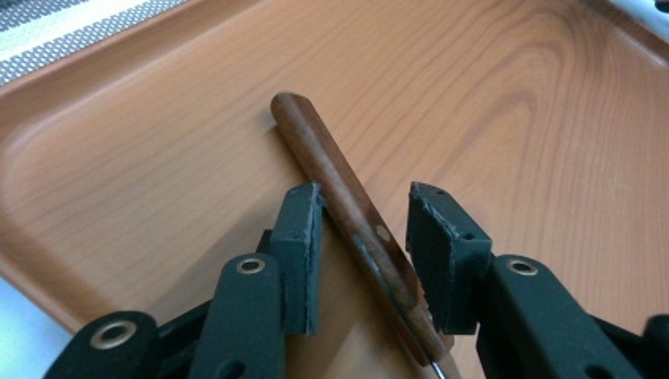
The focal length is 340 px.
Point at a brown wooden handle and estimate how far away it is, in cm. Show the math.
Pixel: (374, 248)
Edge pixels: (283, 93), (438, 357)
Apparent span = √((438 − 283)² + (357 − 93)²) = 306 px
Actual span ≈ 8.8 cm
Distance from the camera = focal length × actual span / apparent span = 340 × 8.8 / 306 = 9.8 cm
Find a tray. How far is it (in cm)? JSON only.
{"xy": [491, 98], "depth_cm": 18.4}
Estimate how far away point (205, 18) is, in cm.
14.4
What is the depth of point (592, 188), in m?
0.174
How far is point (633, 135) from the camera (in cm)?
21.2
